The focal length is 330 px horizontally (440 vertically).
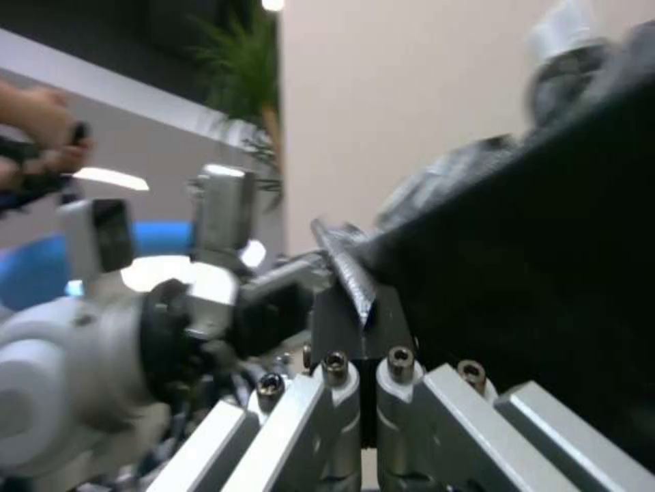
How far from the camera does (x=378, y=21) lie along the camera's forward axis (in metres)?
0.549

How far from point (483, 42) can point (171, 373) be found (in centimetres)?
38.4

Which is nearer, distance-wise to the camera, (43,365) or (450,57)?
(43,365)

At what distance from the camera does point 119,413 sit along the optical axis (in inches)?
8.54

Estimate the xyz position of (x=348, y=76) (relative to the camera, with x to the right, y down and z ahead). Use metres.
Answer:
(0.042, -0.241, 0.620)

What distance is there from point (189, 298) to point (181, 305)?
0.011 m

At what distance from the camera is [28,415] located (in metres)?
0.206

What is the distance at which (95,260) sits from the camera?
0.225 m

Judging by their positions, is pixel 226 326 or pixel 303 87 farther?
pixel 303 87

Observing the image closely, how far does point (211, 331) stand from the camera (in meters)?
0.197

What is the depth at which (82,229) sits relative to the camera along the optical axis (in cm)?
22.3

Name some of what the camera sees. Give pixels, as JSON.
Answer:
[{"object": "trash bag", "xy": [546, 274]}]

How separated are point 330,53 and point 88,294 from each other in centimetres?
59.8

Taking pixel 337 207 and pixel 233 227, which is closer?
pixel 233 227

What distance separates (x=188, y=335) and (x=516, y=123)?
0.320 meters

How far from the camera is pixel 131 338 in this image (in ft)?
0.684

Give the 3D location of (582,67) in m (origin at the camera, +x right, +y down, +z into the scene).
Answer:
(0.192, -0.102, 0.245)

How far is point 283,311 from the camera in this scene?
7.92 inches
